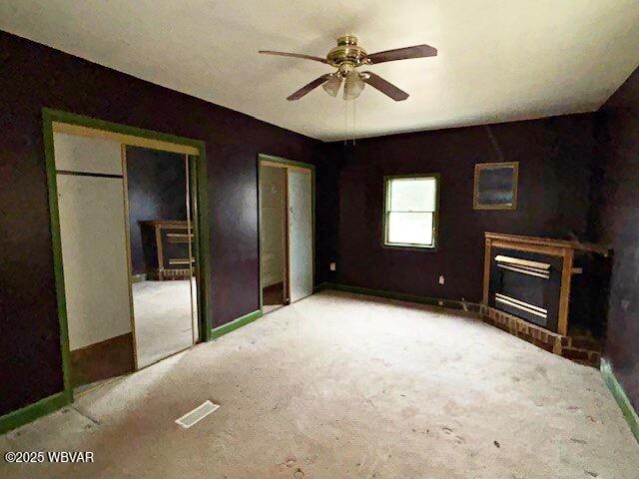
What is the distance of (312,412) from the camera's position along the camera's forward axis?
93.6 inches

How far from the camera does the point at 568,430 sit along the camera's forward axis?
2.19 metres

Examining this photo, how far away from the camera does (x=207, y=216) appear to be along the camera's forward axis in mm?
3537

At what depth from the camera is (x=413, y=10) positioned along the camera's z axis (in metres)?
1.85

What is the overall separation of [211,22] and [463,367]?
3407mm

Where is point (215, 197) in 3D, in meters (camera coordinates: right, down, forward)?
(-1.17, -0.48, 3.64)

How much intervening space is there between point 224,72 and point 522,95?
9.38 feet

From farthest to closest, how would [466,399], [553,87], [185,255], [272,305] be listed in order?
[185,255] > [272,305] > [553,87] > [466,399]

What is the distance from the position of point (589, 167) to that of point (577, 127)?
50 centimetres

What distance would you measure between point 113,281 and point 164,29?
7.27ft

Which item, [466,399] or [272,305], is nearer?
[466,399]

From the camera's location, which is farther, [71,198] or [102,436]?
[71,198]

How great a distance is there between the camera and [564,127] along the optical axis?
3934 millimetres

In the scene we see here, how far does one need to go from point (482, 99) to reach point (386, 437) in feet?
10.7

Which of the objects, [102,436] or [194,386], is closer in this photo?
[102,436]

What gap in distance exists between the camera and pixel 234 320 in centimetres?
396

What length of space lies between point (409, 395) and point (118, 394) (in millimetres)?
2324

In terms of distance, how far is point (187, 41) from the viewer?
2.21 metres

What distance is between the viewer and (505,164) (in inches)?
169

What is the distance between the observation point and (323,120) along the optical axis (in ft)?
13.8

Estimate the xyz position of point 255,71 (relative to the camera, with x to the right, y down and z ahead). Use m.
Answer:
(-0.53, -1.39, 2.68)

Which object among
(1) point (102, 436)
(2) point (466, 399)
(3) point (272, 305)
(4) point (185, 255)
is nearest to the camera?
(1) point (102, 436)

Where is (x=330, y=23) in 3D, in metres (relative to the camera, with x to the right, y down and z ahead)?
(0.07, -1.31, 1.96)
